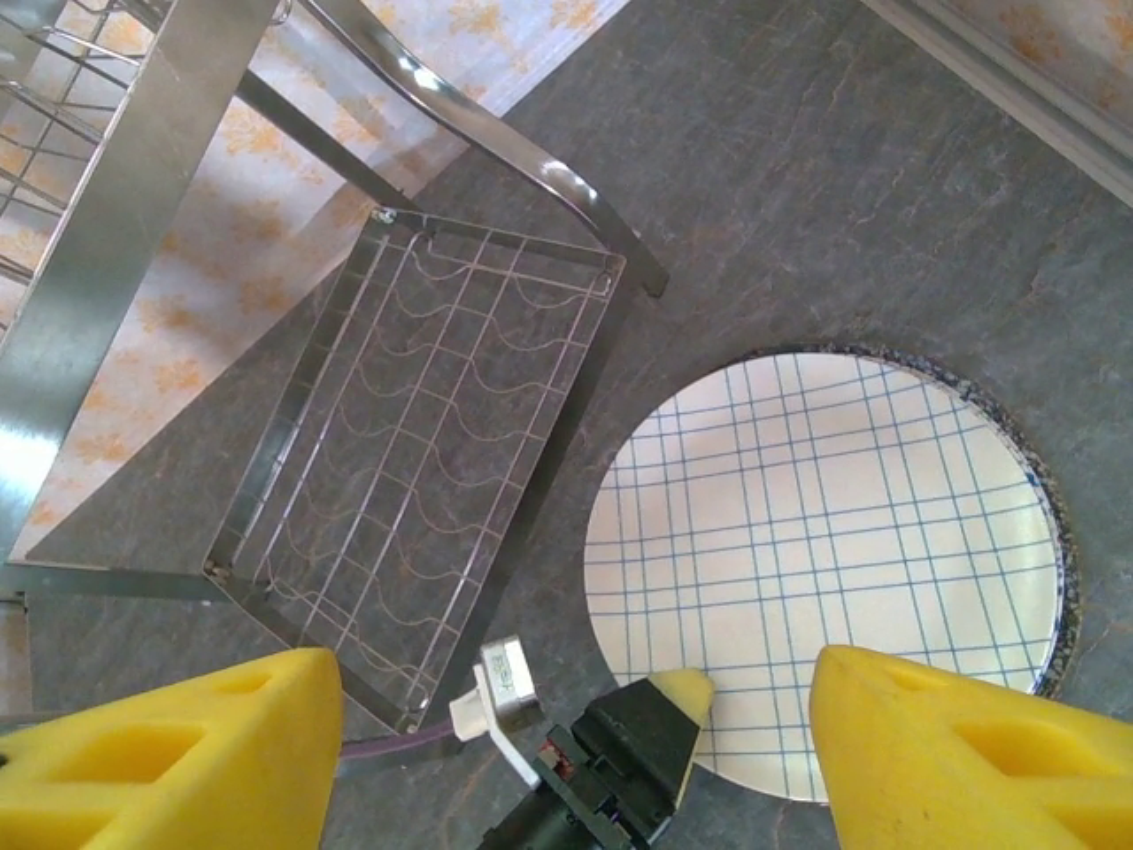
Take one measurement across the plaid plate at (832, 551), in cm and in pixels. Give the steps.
True span ≈ 27.7 cm
Opposite edges: (610, 671), (1023, 453)
Span in the image = √((1023 - 610)² + (671 - 453)²) = 467 px
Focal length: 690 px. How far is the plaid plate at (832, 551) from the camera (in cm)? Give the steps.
Distance from the camera = focal length × true span / span in the image = 690 × 27.7 / 467 = 40.9 cm
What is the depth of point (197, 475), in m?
0.755
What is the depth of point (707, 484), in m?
0.466
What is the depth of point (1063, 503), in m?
0.378
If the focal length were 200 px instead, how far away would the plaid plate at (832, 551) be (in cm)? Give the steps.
Distance from the camera = focal length × true span / span in the image = 200 × 27.7 / 467 = 11.9 cm
